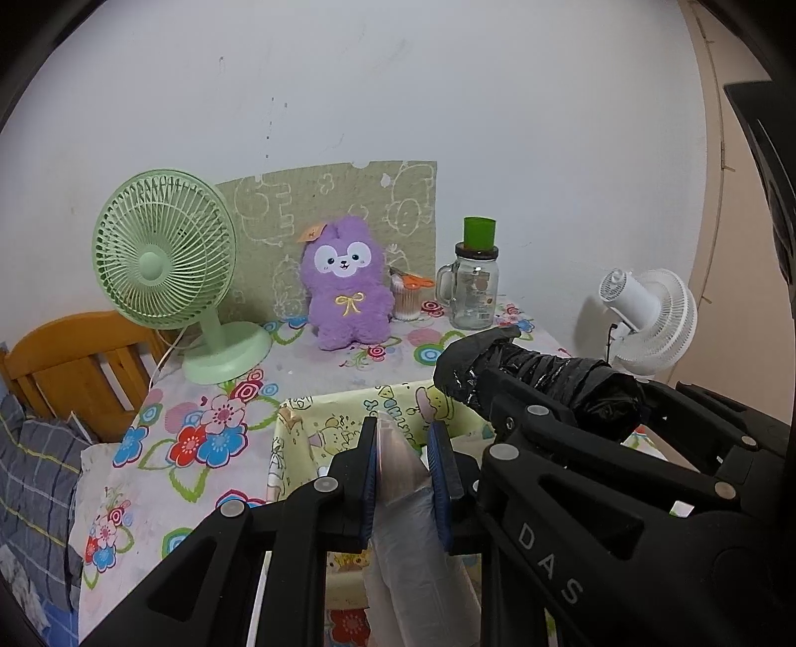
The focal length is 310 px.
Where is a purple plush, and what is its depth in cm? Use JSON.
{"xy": [352, 304], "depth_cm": 45.3}
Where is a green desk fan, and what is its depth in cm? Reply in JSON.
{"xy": [164, 234], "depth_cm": 24.7}
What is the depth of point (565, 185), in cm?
54.5
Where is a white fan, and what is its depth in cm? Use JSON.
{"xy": [656, 306], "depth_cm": 54.2}
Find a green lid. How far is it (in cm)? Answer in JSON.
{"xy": [479, 230], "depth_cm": 43.6}
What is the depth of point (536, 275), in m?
0.66
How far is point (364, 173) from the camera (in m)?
0.47
